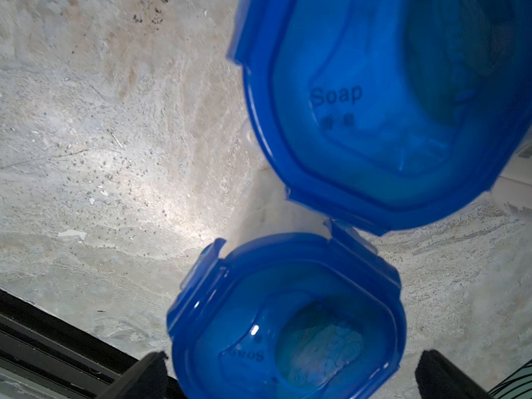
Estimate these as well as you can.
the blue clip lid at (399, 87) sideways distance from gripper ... 31 mm right
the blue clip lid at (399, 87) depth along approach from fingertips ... 18 mm
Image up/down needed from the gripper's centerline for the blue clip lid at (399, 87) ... Up
